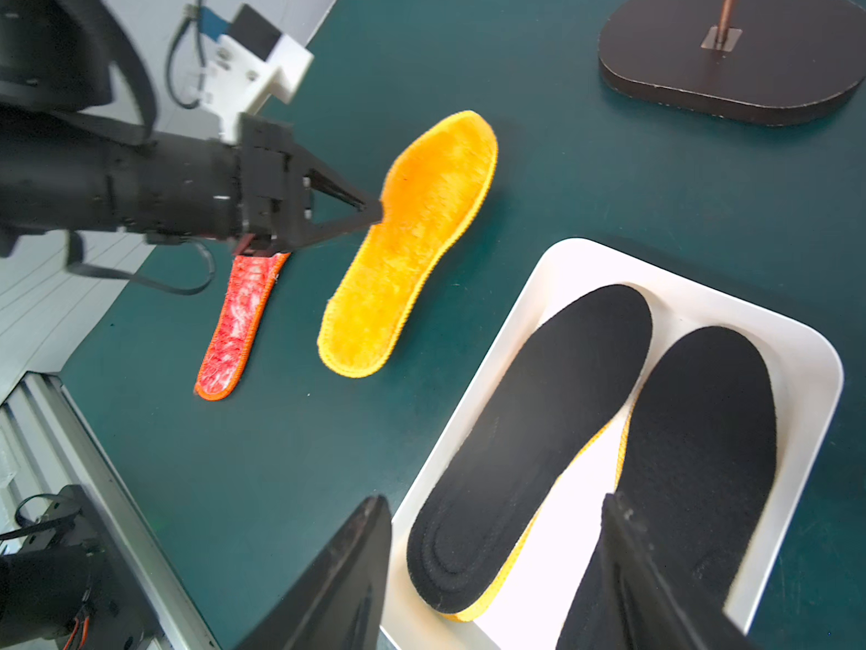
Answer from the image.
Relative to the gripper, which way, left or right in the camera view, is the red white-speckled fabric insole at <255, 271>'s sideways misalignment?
left
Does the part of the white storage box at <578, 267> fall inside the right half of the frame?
yes
